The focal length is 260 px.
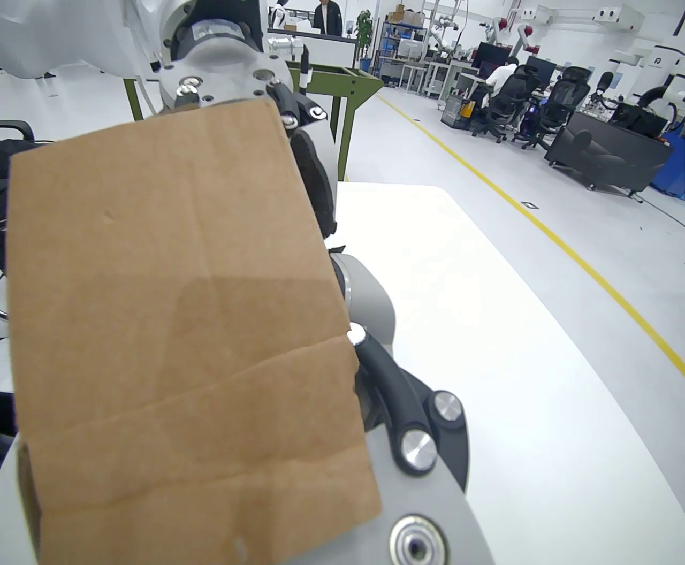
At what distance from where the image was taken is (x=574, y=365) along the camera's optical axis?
0.29 metres

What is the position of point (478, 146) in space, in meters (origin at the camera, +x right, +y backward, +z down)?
(2.078, -3.439, -1.758)

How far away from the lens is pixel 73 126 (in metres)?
2.16

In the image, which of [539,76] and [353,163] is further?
[539,76]

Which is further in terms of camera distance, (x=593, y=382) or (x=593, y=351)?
(x=593, y=351)

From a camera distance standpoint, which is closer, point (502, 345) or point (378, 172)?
point (502, 345)

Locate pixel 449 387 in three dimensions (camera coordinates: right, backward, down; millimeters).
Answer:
(126, -262, 120)

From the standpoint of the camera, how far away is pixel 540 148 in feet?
12.54

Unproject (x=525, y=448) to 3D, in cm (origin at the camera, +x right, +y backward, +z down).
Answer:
(18.5, -22.3, 16.3)

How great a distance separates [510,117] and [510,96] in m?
0.46

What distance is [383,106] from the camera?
4.66 meters

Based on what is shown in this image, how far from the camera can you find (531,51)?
407.1 cm

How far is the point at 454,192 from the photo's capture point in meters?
2.25

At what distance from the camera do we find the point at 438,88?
210.22 inches

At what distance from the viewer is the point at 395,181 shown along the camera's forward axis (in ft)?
7.64

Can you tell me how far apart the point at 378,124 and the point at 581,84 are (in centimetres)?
272.3

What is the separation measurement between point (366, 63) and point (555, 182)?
4.83 meters

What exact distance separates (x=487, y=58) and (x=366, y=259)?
16.393 ft

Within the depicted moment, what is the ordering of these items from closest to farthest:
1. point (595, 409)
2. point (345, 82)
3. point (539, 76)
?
1. point (595, 409)
2. point (345, 82)
3. point (539, 76)

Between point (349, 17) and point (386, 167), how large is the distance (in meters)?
4.83

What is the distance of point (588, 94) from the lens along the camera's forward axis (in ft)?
10.55

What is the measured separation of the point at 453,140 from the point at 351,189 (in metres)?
3.76

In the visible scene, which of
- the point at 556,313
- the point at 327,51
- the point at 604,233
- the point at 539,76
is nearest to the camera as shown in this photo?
the point at 556,313
